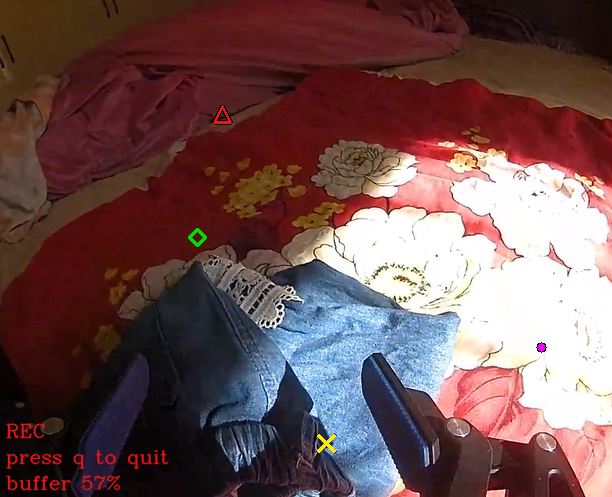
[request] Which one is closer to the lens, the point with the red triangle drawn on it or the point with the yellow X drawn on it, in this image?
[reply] The point with the yellow X drawn on it
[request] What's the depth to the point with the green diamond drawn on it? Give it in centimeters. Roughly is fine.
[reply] 32 cm
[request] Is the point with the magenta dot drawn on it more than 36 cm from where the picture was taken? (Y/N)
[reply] N
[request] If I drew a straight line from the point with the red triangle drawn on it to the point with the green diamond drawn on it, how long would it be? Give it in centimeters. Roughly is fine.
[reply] 45 cm
